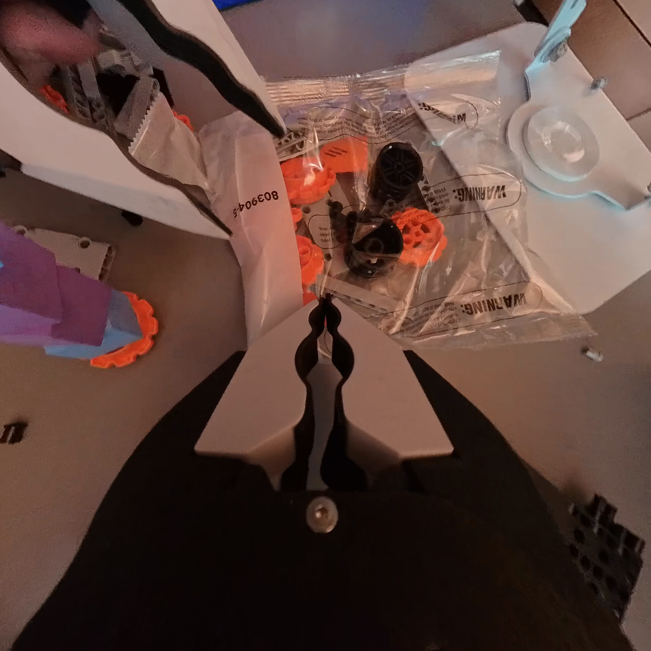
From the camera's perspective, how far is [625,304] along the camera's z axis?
198 mm

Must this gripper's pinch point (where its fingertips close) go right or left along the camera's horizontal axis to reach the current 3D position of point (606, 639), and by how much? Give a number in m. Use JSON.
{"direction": "right", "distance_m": 0.040}

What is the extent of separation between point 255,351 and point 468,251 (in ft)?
0.550

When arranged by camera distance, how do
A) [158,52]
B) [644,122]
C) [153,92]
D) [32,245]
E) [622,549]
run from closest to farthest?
[32,245] < [158,52] < [622,549] < [153,92] < [644,122]

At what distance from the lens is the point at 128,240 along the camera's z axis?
0.161 metres

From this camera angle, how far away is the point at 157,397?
0.147 meters

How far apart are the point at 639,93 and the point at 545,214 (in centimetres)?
17.8

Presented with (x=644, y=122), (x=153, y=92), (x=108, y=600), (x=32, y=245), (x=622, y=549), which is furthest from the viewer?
(x=644, y=122)

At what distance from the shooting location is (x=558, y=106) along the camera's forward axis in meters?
0.210

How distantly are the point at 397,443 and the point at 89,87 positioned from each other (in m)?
0.259

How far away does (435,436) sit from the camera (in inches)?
2.65

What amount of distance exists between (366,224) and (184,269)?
11.2 cm

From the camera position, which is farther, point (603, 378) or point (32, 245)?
point (603, 378)

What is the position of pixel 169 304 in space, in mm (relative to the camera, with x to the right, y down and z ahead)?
(-90, -12, 157)

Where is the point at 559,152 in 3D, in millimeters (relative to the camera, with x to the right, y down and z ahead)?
(174, -128, 203)

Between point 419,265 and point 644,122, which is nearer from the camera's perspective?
point 419,265

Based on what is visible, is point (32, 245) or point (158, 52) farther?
point (158, 52)

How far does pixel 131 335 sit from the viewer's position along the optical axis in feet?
0.421

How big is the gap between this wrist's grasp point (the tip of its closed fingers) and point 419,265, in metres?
0.069

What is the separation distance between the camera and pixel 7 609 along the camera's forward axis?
0.121 metres

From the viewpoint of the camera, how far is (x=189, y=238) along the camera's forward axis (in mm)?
166

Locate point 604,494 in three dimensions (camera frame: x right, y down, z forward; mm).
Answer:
(172, 104, 168)

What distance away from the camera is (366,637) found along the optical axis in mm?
37

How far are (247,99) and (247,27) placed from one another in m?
0.164

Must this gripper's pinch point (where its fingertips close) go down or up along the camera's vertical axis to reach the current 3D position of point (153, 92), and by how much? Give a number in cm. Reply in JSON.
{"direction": "up", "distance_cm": 12.9}

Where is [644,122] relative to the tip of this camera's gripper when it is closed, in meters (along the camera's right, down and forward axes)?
(0.278, -0.162, 0.086)

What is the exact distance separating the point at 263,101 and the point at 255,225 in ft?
0.166
